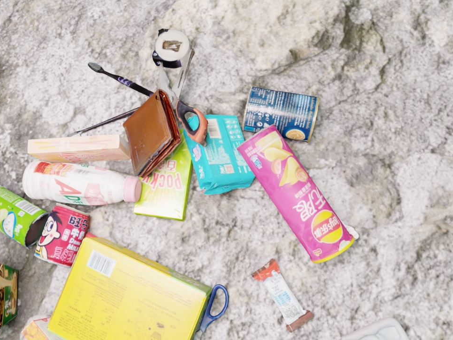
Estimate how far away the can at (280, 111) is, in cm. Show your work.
Edge pixels: (245, 108), (316, 120)
Physical span ≈ 11.7 cm
Span in the image = √((316 - 245)² + (120 - 108)²) = 72 px
Focal length ≈ 430 px
Distance from the camera = focal length · physical span / span in the image = 430 · 11.7 / 72 = 69.9 cm
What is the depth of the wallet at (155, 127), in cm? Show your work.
Edge pixels: (160, 89), (140, 177)
Physical span ≈ 14.5 cm
Span in the image = √((160 - 140)² + (177 - 89)²) = 90 px
Distance from the camera = focal length · physical span / span in the image = 430 · 14.5 / 90 = 69.3 cm
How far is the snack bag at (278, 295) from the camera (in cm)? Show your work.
Edge pixels: (262, 267), (302, 325)
Physical span ≈ 10.9 cm
Span in the image = √((302 - 262)² + (325 - 267)²) = 70 px
Distance from the camera = focal length · physical span / span in the image = 430 · 10.9 / 70 = 67.0 cm
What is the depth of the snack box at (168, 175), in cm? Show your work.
Edge pixels: (181, 128), (167, 219)
Physical span ≈ 15.6 cm
Span in the image = √((181 - 167)² + (219 - 128)²) = 92 px
Distance from the camera = focal length · physical span / span in the image = 430 · 15.6 / 92 = 72.9 cm
